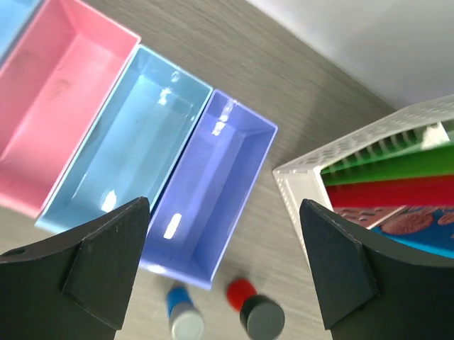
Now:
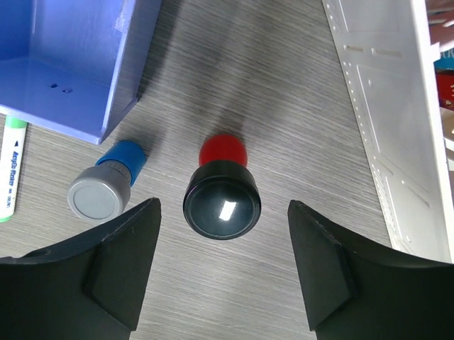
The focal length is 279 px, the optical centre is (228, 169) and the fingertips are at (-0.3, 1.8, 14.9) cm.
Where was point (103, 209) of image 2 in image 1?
[192, 333]
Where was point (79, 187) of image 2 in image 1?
[181, 319]
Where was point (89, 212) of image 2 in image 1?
[182, 337]
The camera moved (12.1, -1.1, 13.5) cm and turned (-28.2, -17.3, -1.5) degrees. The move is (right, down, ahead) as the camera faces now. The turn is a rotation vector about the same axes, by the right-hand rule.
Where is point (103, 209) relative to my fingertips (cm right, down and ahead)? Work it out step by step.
In image 1: (192, 333)
Lens distortion: small
Corrected for the turn = (192, 333) rotated by (28.2, 17.3, 1.5) degrees = (276, 180)
Shift in x = 276 - 103 = 173 px
Pixels from centre = 276 - 228 = 48 px
Depth = (focal length * move right - pixels from centre * move ahead) / shift = (279 * 12.1 - 48 * 13.5) / 173 = (3375.9 - 648) / 173 = 2727.9 / 173 = 15.8 cm
Right of the camera = (x - centre x) * depth / focal length = (103 - 228) * 15.8 / 279 = -7.1 cm
Down from the camera = (y - centre y) * depth / focal length = (209 - 169) * 15.8 / 279 = 2.3 cm
Offset = (right, down, depth) - fingertips = (-7.1, 2.3, 15.8) - (-0.3, 1.8, 14.9) = (-6.8, 0.5, 0.9) cm
Would the fingertips close on that exact spot? no
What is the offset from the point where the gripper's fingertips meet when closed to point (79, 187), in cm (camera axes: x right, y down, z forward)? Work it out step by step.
In image 1: (181, 319)
Lens distortion: small
Corrected for the turn = (181, 319) rotated by (28.2, 17.3, 1.5) degrees = (266, 168)
Shift in x = 266 - 79 = 187 px
Pixels from centre = 266 - 228 = 38 px
Depth = (focal length * move right - pixels from centre * move ahead) / shift = (279 * 12.1 - 38 * 13.5) / 187 = (3375.9 - 513) / 187 = 2862.9 / 187 = 15.3 cm
Right of the camera = (x - centre x) * depth / focal length = (79 - 228) * 15.3 / 279 = -8.2 cm
Down from the camera = (y - centre y) * depth / focal length = (187 - 169) * 15.3 / 279 = 1.0 cm
Offset = (right, down, depth) - fingertips = (-8.2, 1.0, 15.3) - (-0.3, 1.8, 14.9) = (-7.9, -0.8, 0.4) cm
Would the fingertips close on that exact spot? no
